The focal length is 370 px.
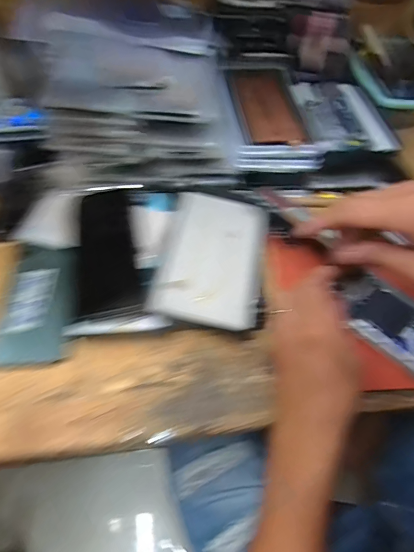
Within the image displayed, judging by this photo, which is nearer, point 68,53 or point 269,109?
point 68,53

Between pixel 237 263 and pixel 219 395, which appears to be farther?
pixel 237 263

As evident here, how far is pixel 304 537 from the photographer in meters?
0.276

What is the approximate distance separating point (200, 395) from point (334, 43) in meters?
0.512

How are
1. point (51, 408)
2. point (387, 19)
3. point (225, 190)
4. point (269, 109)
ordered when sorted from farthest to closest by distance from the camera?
1. point (387, 19)
2. point (269, 109)
3. point (225, 190)
4. point (51, 408)

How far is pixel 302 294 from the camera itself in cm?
32.7

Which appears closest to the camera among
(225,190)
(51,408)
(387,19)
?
(51,408)

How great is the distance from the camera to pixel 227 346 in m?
0.378

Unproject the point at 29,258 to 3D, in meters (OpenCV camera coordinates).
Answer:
(-0.199, -0.019, 0.416)

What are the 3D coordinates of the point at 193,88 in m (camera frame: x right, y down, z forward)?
(-0.016, -0.217, 0.430)

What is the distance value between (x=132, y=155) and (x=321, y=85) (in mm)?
310

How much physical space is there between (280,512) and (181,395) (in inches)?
4.91

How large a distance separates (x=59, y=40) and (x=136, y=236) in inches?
9.06

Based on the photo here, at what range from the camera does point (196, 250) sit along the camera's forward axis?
0.395m

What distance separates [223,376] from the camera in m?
0.361

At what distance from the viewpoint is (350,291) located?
0.415 m

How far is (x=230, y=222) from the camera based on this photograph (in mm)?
411

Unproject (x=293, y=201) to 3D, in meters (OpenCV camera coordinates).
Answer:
(0.111, -0.097, 0.478)

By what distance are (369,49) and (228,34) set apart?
24.0cm

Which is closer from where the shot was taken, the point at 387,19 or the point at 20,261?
the point at 20,261

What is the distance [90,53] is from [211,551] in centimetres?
57.9

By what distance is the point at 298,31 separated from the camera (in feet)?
1.664

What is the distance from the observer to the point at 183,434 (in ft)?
1.101
